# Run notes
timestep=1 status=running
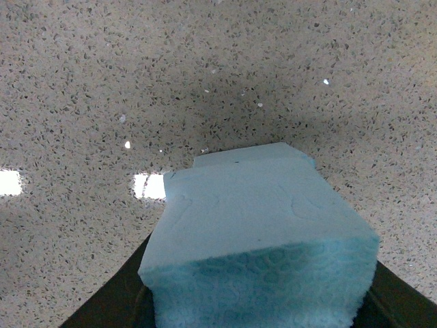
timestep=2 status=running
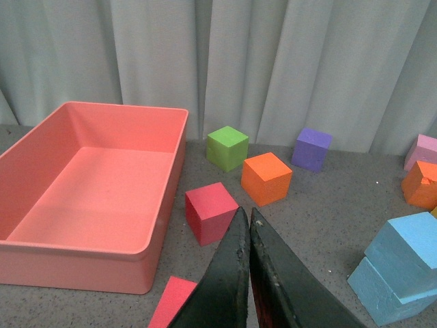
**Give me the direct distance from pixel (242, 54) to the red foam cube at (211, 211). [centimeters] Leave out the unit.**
31.8

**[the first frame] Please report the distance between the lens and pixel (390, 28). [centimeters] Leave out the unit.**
17.0

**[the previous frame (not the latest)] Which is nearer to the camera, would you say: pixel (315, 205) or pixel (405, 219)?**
pixel (315, 205)

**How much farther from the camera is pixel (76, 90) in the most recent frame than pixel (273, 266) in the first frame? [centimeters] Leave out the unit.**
51.3

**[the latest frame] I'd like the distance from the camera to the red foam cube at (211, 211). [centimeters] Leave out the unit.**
37.2

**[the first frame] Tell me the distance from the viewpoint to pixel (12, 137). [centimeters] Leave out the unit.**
17.4

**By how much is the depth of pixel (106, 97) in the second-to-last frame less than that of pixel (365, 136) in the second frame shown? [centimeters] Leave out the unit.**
43.6

